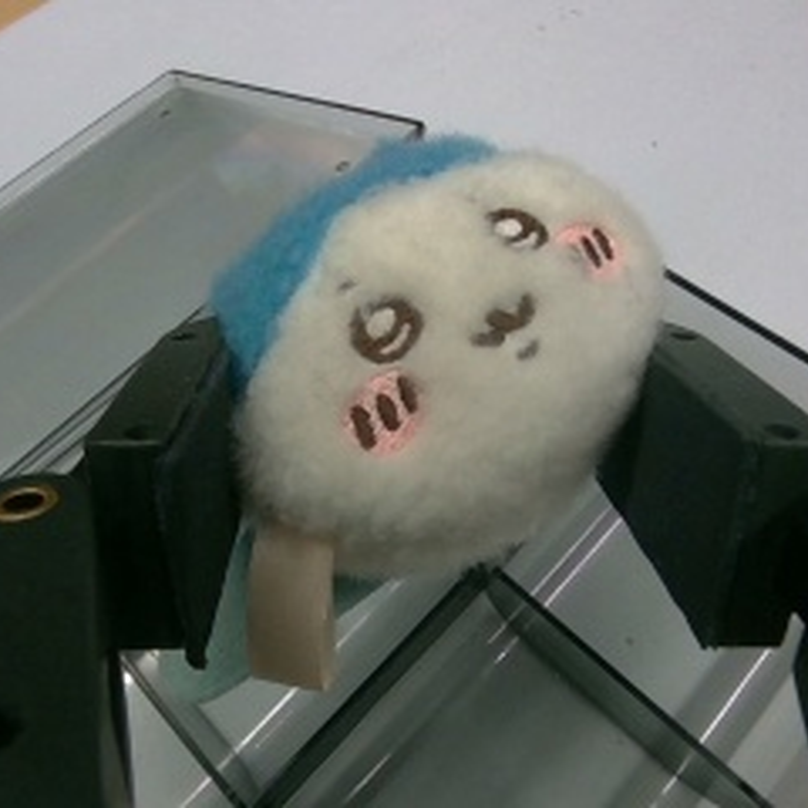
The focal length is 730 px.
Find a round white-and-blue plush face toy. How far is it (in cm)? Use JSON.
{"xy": [439, 301], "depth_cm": 7.5}
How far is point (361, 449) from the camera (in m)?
0.077
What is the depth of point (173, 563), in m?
0.072
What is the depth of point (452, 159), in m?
0.084
